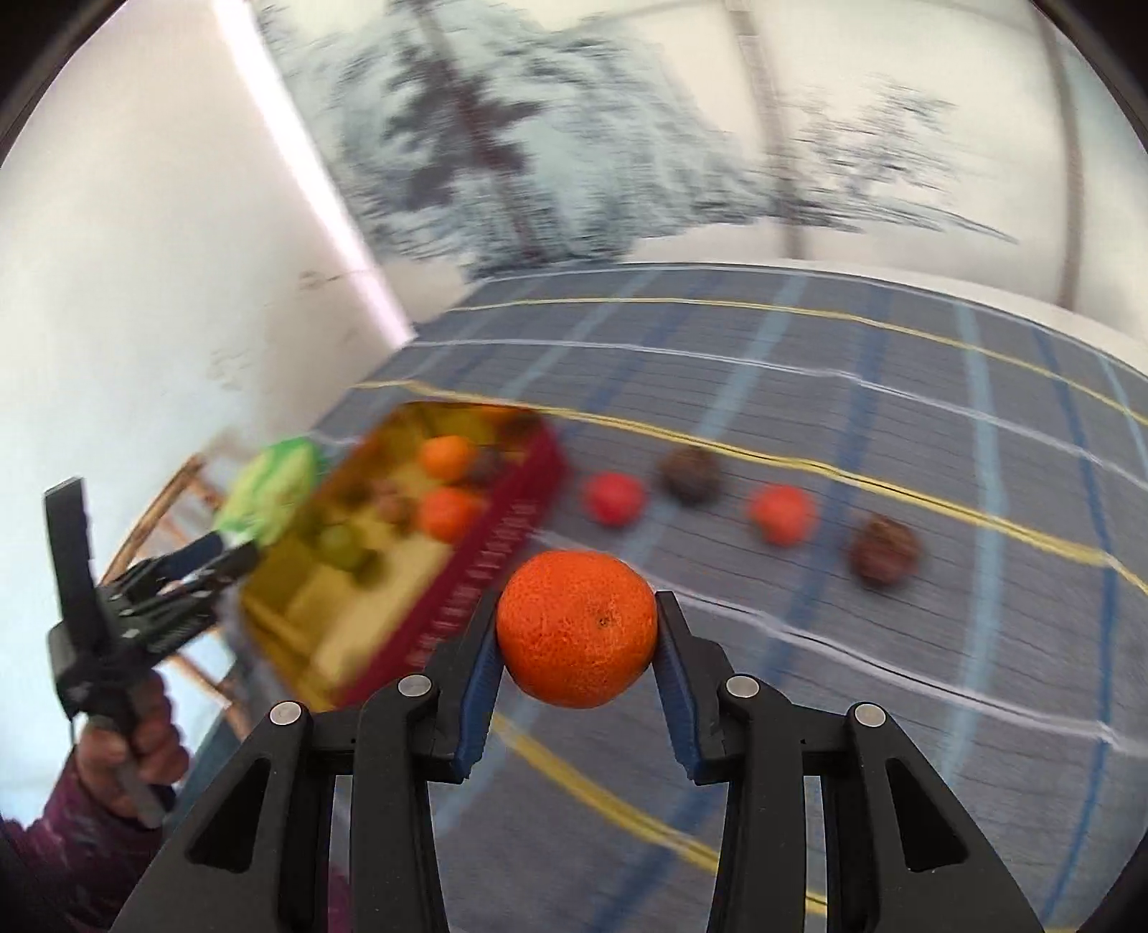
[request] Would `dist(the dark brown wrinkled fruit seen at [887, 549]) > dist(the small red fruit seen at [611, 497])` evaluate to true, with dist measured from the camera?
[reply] no
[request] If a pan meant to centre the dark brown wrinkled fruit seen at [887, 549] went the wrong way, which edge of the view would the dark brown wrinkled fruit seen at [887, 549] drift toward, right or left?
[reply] right
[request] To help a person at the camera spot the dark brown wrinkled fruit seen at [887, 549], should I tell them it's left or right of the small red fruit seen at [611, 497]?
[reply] right
